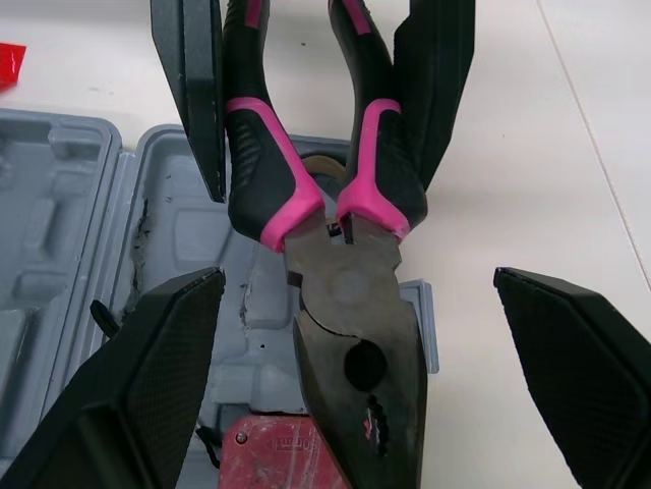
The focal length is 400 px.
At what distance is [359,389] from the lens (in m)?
0.079

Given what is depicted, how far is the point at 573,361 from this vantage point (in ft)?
0.234

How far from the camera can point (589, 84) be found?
287 mm

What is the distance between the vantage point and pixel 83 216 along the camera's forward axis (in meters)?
0.182

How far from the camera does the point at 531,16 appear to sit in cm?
30.6

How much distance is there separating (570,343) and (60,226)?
0.203 m

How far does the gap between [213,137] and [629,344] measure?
9.6 cm

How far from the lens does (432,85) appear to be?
10.5 centimetres

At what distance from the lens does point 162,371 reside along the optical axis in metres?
0.065

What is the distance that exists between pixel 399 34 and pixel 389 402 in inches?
4.03

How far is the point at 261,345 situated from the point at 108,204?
0.327 ft

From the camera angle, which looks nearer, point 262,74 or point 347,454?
point 347,454

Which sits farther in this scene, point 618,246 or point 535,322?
point 618,246

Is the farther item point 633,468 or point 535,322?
point 535,322

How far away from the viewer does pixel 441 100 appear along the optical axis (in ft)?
0.350

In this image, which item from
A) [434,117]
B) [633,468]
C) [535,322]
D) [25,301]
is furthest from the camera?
[25,301]

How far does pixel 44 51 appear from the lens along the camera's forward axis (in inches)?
8.93

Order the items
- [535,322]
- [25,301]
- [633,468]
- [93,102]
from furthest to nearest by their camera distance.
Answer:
[93,102] → [25,301] → [535,322] → [633,468]

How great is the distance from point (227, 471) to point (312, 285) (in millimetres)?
106

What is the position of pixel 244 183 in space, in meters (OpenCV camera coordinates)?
(-0.020, -0.016, 0.100)

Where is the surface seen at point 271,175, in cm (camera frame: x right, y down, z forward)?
(-1.3, -1.8, 10.0)

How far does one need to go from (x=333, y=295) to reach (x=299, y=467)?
0.102m

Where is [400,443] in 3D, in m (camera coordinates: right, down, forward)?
(0.014, 0.037, 0.076)
